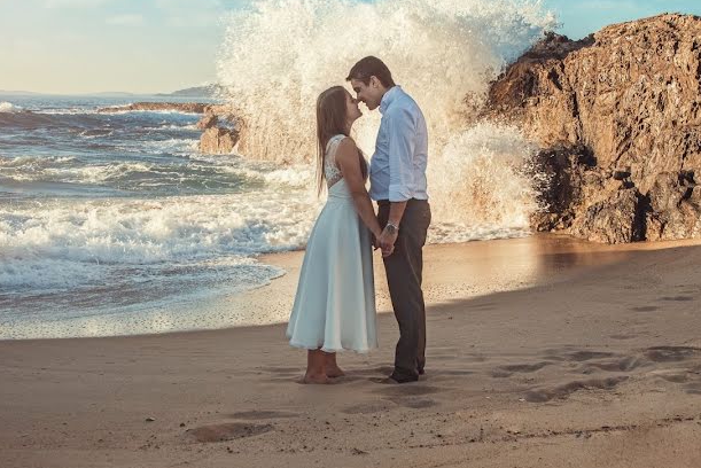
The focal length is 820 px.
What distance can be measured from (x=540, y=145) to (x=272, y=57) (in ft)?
32.6

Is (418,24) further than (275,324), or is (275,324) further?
(418,24)

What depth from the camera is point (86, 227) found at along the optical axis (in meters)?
11.0

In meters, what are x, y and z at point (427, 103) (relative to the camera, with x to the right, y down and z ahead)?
(1.29, -2.19, 13.60)

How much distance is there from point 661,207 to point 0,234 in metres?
7.90

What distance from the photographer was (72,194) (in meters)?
17.3

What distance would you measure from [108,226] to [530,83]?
682 centimetres

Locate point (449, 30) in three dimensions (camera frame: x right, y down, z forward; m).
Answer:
(1.70, -3.51, 13.89)

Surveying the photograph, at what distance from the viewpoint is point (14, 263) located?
360 inches

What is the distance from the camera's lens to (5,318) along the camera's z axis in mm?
7187

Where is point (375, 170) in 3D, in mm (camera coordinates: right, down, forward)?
(140, -351, 4477)

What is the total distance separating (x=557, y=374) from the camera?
4418 mm

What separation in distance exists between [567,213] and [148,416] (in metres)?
8.57

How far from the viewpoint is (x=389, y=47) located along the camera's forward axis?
14282 millimetres

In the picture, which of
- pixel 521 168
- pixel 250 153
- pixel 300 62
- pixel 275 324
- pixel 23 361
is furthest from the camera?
pixel 250 153

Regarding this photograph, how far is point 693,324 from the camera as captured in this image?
5.60 m

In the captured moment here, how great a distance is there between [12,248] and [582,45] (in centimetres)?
941

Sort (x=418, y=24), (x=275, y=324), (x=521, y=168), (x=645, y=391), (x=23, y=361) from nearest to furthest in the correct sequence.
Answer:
(x=645, y=391) < (x=23, y=361) < (x=275, y=324) < (x=521, y=168) < (x=418, y=24)

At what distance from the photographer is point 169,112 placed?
2904 inches

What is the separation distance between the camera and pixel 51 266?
30.0 feet

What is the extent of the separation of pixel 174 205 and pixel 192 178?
5.70 meters

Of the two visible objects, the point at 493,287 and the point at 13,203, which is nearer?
the point at 493,287

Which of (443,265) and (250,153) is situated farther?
(250,153)
